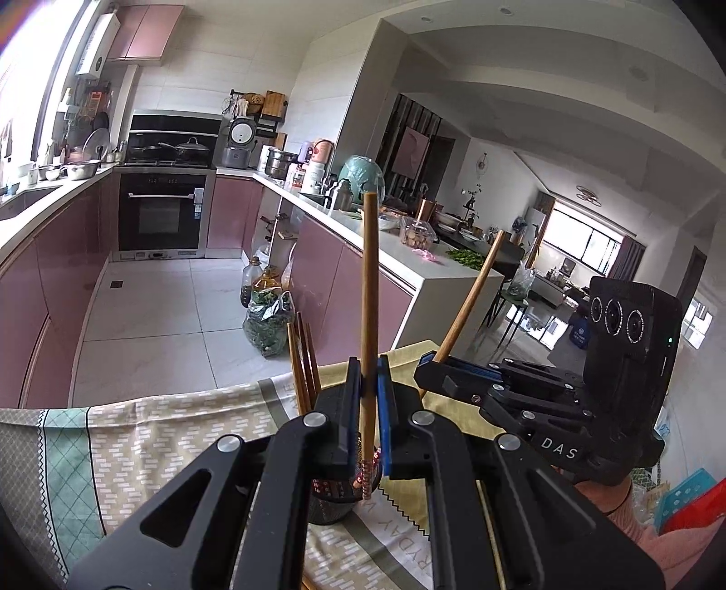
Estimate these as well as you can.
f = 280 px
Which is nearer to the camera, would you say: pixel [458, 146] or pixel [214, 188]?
Pixel [214, 188]
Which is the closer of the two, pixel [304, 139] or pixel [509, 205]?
Pixel [304, 139]
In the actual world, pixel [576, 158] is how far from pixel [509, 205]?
About 9.3 feet
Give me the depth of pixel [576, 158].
About 9.4 feet
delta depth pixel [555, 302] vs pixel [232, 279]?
About 6.7 feet
